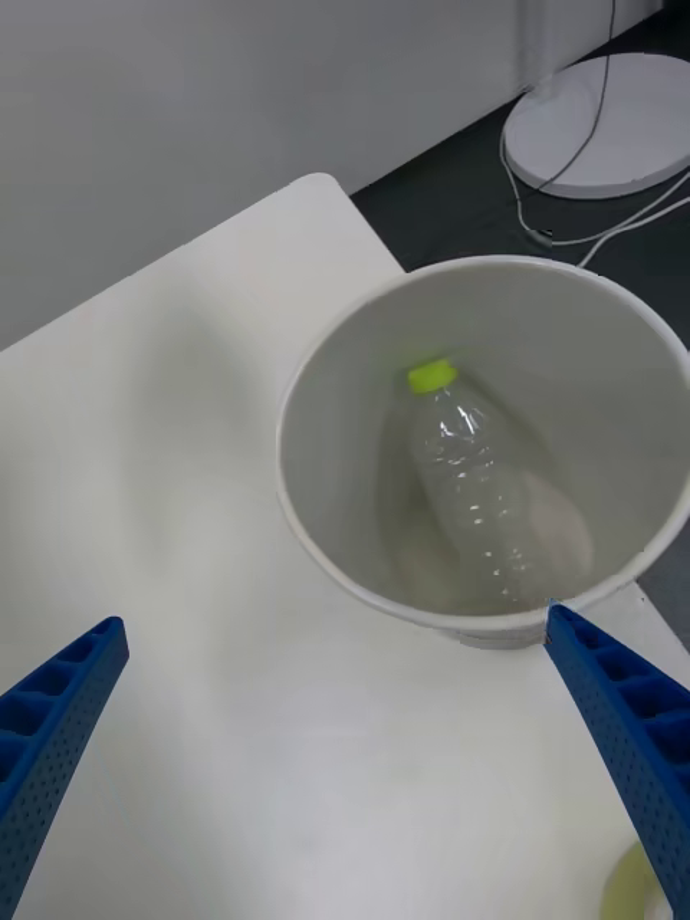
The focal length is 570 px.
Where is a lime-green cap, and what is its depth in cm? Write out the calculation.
Pixel: (434, 375)
Opposite edges: (408, 384), (455, 369)
Size in the image = √((455 - 408)² + (384 - 369)²) = 49 px
Real size ≈ 3.2 cm
Depth = focal length · real size / size in the image = 570 · 3.2 / 49 = 37.2 cm
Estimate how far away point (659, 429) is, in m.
0.294
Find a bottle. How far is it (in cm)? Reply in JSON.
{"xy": [475, 470], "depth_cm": 37.1}
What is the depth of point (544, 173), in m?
1.642
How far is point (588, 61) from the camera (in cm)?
179.9
